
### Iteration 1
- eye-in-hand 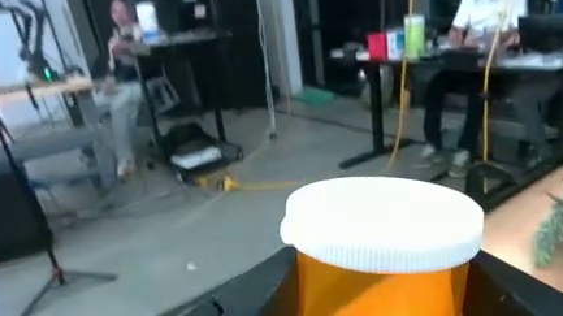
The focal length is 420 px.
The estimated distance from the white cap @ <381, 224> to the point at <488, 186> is 57 cm.
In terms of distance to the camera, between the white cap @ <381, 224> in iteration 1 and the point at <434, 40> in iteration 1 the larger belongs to the point at <434, 40> in iteration 1.
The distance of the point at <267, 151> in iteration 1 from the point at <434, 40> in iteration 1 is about 151 cm.

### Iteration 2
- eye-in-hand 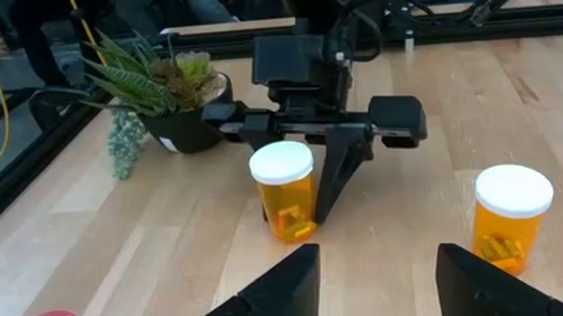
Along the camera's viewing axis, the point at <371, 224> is 33 cm out.
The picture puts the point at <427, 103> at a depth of 47 cm.
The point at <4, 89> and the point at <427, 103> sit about 308 cm from each other.
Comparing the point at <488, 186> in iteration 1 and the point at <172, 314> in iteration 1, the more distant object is the point at <172, 314> in iteration 1.
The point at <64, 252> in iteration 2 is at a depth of 36 cm.

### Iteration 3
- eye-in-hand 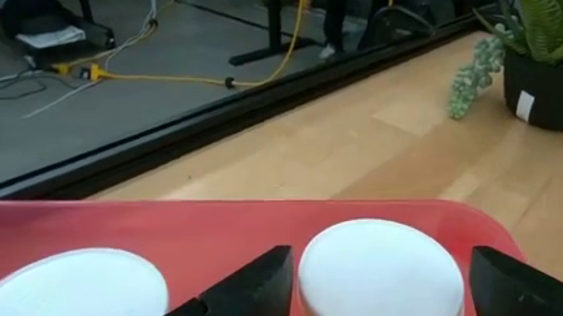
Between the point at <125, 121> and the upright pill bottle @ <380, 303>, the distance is 206 cm.
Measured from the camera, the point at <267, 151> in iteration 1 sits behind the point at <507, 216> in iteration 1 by 286 cm.

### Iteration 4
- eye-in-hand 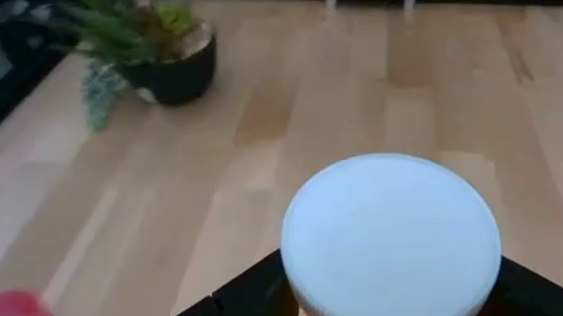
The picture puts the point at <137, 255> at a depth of 31 cm.
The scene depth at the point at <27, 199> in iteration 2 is 44 cm.
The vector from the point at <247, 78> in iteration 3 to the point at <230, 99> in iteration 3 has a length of 221 cm.
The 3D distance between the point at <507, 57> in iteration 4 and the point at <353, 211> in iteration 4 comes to 46 cm.
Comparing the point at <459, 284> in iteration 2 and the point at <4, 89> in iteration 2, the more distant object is the point at <4, 89> in iteration 2.
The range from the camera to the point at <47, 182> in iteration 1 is 276 cm.
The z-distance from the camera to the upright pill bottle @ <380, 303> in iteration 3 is 9 cm.
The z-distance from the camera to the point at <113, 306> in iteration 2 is 31 cm.
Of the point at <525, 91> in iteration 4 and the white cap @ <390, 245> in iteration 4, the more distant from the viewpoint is the point at <525, 91> in iteration 4.
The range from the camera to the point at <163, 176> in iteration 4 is 37 cm.
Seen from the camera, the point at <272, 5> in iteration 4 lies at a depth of 60 cm.
